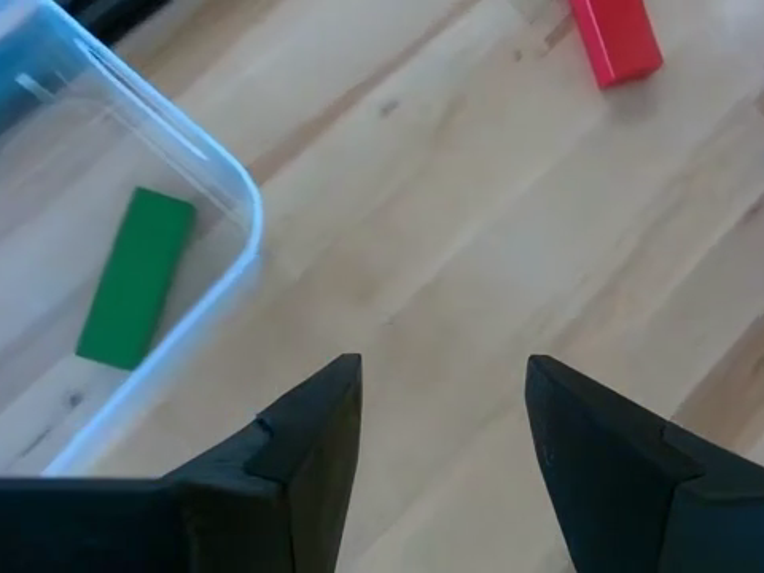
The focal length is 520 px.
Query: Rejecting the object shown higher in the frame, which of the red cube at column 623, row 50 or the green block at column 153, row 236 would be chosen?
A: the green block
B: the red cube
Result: A: the green block
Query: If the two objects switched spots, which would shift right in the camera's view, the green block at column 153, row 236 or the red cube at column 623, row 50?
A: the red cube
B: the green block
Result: B: the green block
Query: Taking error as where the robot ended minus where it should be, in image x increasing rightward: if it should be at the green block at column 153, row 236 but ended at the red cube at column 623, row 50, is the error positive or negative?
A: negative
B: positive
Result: B: positive
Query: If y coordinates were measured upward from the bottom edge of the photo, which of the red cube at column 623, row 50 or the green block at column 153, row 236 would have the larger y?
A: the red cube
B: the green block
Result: A: the red cube
